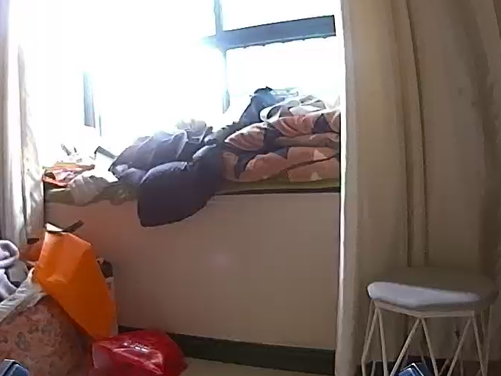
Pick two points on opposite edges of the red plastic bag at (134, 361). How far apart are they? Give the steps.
Physical span ≈ 33.7 cm
Edge pixels: (91, 354), (183, 369)
Span in the image = sqrt((183 - 91)^2 + (369 - 354)^2) = 93 px
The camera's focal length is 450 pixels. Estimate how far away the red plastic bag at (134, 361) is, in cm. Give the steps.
Distance from the camera = focal length * physical span / span in the image = 450 * 33.7 / 93 = 163.1 cm
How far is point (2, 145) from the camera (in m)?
1.788
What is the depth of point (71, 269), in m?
1.560
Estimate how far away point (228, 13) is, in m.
2.148
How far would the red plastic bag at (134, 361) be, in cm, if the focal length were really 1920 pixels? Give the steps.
Distance from the camera = focal length * physical span / span in the image = 1920 * 33.7 / 93 = 695.7 cm
